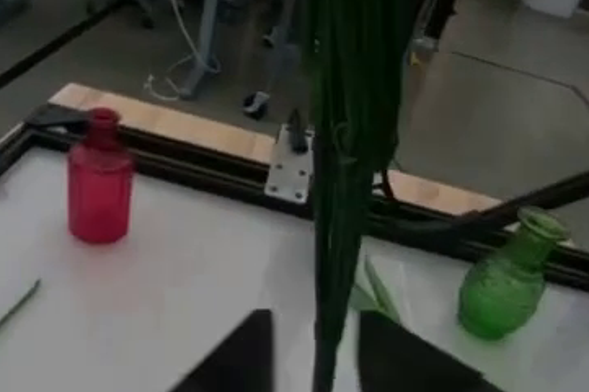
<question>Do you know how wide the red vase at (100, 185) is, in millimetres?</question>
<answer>57</answer>
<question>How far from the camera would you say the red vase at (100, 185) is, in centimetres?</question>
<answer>47.1</answer>
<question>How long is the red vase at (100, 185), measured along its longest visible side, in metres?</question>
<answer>0.130</answer>
